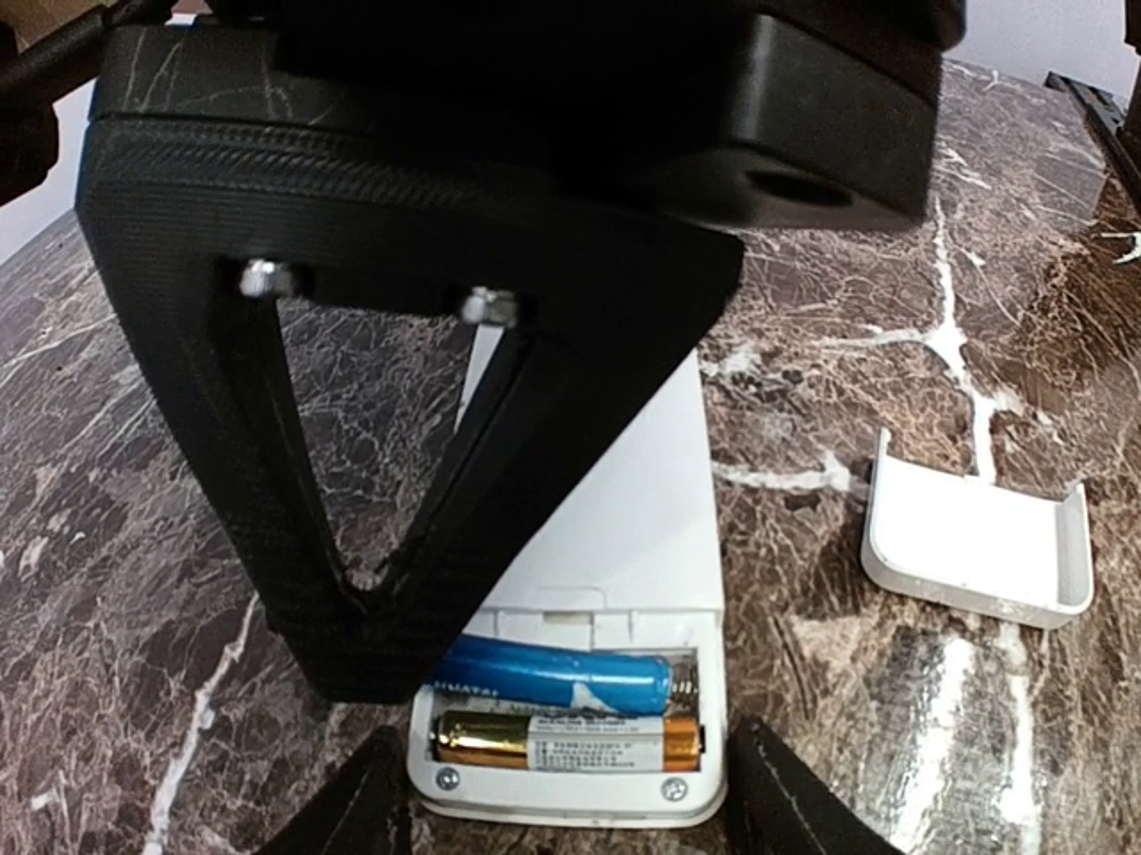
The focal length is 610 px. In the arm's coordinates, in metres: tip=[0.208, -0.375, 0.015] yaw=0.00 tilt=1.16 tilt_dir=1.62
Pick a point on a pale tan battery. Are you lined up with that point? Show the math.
Pale tan battery: at (560, 743)
Where the gripper would land, going straight down: (570, 753)
Offset right in the picture ≈ -0.001 m
Offset up in the picture ≈ 0.001 m
Picture right, in the arm's axes = (cos(yaw), sin(yaw)) = (cos(0.00), sin(0.00)) = (1.000, 0.000)
Picture up, in the arm's axes = (-sin(yaw), cos(yaw)) = (0.000, 1.000)
Move = offset right · picture right + offset up · picture up = -0.001 · (1.000, 0.000) + 0.001 · (0.000, 1.000) = (-0.001, 0.001) m
New position = tip + move = (0.208, -0.375) + (-0.001, 0.001) = (0.207, -0.374) m
Length of the move = √((-0.001)² + 0.001²) = 0.001 m
Lined up (within 0.02 m)? 0.001 < 0.02, so yes
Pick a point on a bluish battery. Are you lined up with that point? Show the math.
Bluish battery: at (619, 684)
Where the gripper would land, going straight down: (570, 753)
Offset right in the picture ≈ 0.009 m
Offset up in the picture ≈ 0.010 m
Picture right, in the arm's axes = (cos(yaw), sin(yaw)) = (cos(0.00), sin(0.00)) = (1.000, 0.000)
Picture up, in the arm's axes = (-sin(yaw), cos(yaw)) = (0.000, 1.000)
Move = offset right · picture right + offset up · picture up = 0.009 · (1.000, 0.000) + 0.010 · (0.000, 1.000) = (0.009, 0.010) m
New position = tip + move = (0.208, -0.375) + (0.009, 0.010) = (0.217, -0.365) m
Length of the move = √(0.009² + 0.010²) = 0.013 m
Lined up (within 0.02 m)? 0.013 < 0.02, so yes
